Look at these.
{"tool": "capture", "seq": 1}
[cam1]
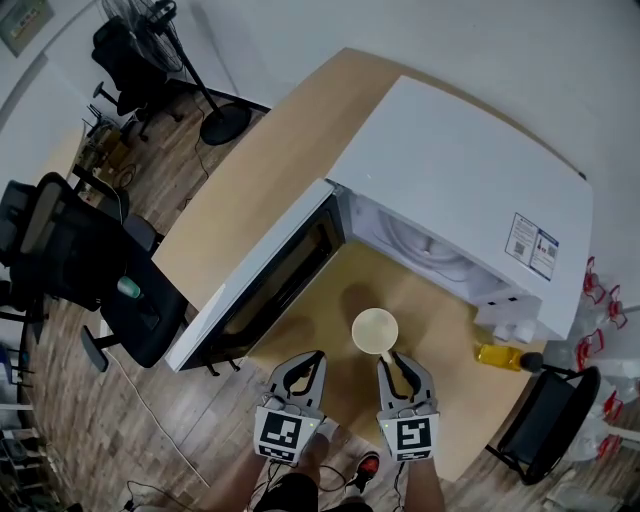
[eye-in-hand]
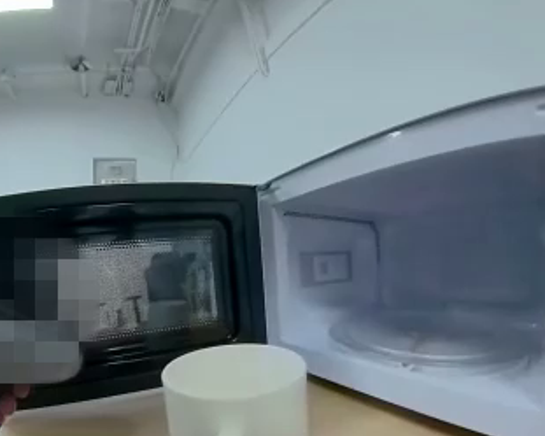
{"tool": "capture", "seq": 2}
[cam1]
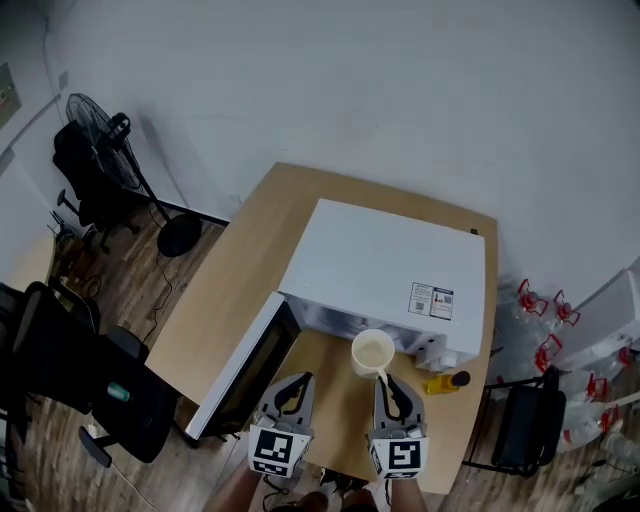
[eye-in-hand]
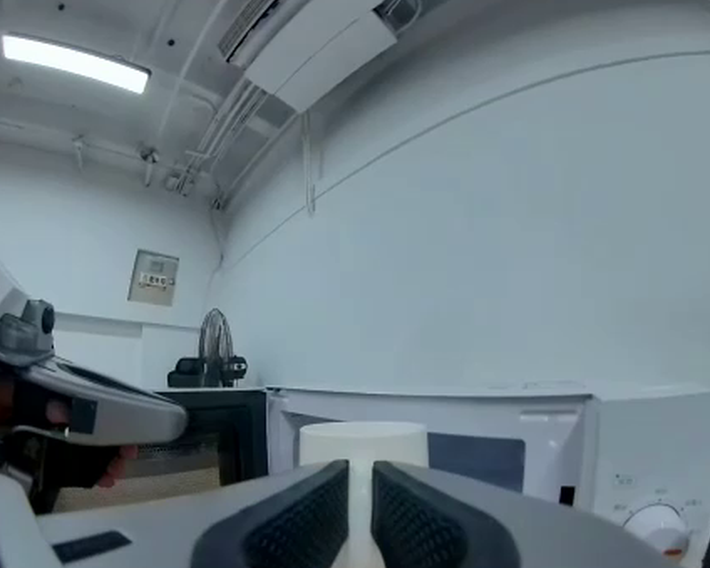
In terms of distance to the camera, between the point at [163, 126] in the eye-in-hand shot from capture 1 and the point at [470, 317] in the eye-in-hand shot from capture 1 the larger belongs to the point at [163, 126] in the eye-in-hand shot from capture 1.
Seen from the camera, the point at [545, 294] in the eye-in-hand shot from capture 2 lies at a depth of 662mm.
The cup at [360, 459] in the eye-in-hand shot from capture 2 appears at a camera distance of 105mm.
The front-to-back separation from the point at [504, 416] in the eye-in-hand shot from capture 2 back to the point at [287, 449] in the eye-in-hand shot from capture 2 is 137mm.
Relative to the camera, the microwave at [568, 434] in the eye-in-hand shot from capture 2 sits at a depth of 112mm.
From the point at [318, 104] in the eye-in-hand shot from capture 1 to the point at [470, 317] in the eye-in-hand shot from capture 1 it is 1123mm.
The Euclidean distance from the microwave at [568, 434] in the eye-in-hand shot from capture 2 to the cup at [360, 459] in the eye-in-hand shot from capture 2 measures 135mm.
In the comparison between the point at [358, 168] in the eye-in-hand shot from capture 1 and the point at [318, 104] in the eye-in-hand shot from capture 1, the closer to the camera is the point at [358, 168] in the eye-in-hand shot from capture 1.
